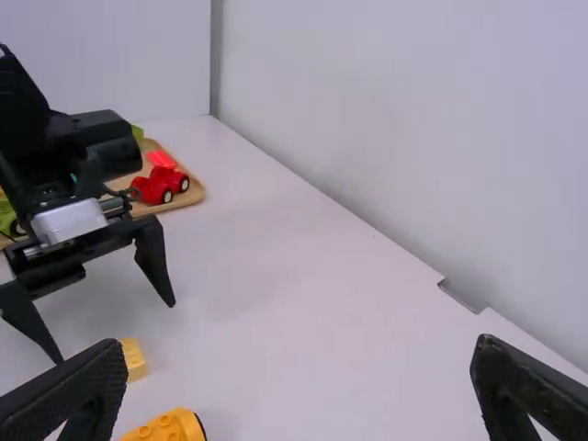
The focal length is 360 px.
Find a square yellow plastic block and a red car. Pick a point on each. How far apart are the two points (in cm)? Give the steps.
Square yellow plastic block: at (135, 360), depth ≈ 32.5 cm
Red car: at (158, 188), depth ≈ 54.9 cm
Offset in the image plane ≈ 18.9 cm
Depth offset = 54.9 − 32.5 = 22.4 cm
Straight-line distance = √(offset in the image plane² + depth offset²) = √(18.9² + 22.4²) = 29.3 cm
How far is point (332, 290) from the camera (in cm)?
46.6
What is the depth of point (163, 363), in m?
0.346
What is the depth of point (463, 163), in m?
0.488
